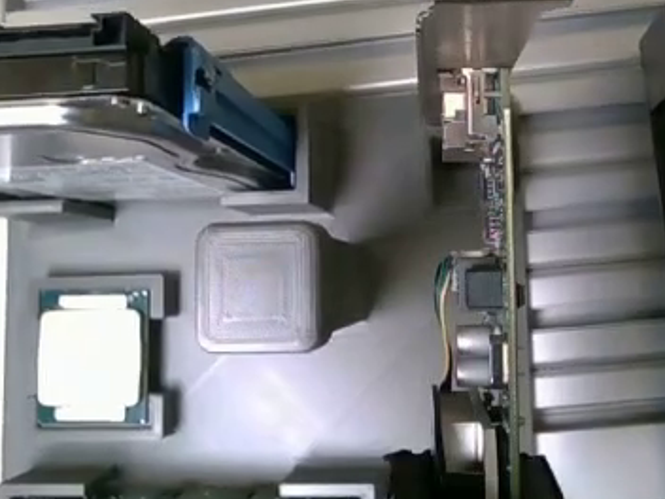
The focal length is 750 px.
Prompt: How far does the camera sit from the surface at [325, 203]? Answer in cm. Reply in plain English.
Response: The distance from the camera to the surface at [325, 203] is 29.8 cm.

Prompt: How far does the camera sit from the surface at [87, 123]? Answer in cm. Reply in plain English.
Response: The distance from the camera to the surface at [87, 123] is 17.6 cm.

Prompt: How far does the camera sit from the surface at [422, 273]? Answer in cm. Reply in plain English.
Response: The distance from the camera to the surface at [422, 273] is 30.1 cm.

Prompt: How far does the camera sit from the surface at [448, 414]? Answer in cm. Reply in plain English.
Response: The distance from the camera to the surface at [448, 414] is 14.3 cm.

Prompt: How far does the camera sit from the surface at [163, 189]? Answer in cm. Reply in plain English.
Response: The distance from the camera to the surface at [163, 189] is 27.5 cm.

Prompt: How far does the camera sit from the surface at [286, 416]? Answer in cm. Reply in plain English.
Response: The distance from the camera to the surface at [286, 416] is 30.8 cm.

